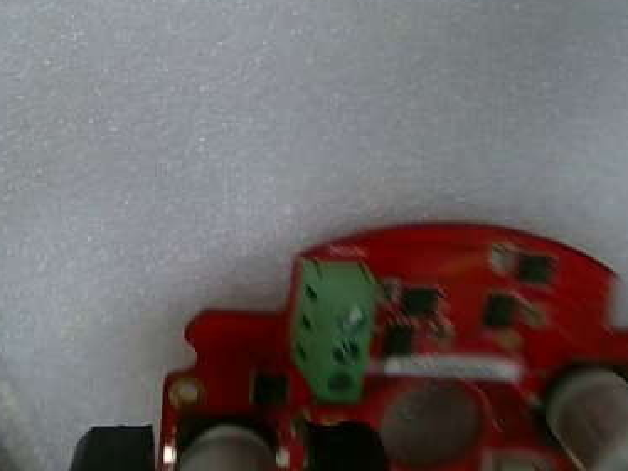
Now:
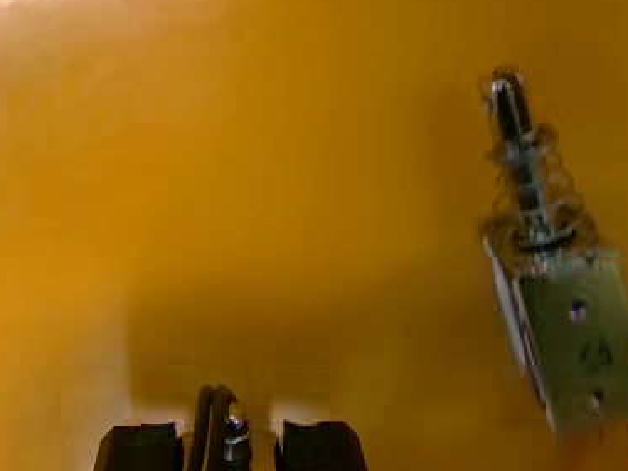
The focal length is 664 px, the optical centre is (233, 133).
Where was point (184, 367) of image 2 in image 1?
out of view
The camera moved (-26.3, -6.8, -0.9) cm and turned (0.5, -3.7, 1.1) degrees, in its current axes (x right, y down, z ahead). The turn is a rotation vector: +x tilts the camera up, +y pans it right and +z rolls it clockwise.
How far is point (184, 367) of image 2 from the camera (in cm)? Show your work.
Match in image 1: out of view, so can't triangulate
Depth ≈ 11.0 cm
